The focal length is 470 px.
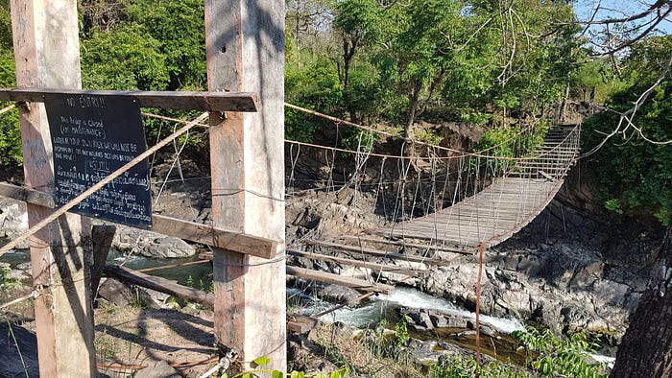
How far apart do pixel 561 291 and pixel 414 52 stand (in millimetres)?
4501

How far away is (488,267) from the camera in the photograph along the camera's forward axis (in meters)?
7.27

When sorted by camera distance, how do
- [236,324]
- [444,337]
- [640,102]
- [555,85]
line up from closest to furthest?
[236,324] < [640,102] < [444,337] < [555,85]

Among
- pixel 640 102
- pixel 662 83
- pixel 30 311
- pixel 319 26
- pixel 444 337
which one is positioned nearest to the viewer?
pixel 640 102

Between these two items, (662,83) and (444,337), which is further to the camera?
(662,83)

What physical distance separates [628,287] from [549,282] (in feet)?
3.36

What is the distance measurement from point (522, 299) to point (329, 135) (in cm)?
535

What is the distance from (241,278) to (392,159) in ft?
28.3

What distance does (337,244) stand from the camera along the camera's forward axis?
3.19 m

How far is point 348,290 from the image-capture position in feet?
22.0

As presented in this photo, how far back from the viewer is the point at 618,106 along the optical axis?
7.75m

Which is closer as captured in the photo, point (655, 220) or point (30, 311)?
point (30, 311)

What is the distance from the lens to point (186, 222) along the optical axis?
1402mm

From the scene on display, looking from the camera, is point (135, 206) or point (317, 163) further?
point (317, 163)

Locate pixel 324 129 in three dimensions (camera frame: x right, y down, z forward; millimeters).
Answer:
(-260, -1279, 10227)

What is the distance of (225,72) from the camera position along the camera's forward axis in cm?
124

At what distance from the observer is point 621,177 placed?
7945mm

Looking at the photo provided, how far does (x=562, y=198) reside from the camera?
851 cm

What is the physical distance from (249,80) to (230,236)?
42cm

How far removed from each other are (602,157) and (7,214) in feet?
35.1

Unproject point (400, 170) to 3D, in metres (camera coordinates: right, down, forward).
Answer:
(1.29, -0.37, 9.41)

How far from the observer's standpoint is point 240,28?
120 cm

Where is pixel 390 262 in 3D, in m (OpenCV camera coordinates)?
(0.87, 1.18, 7.57)
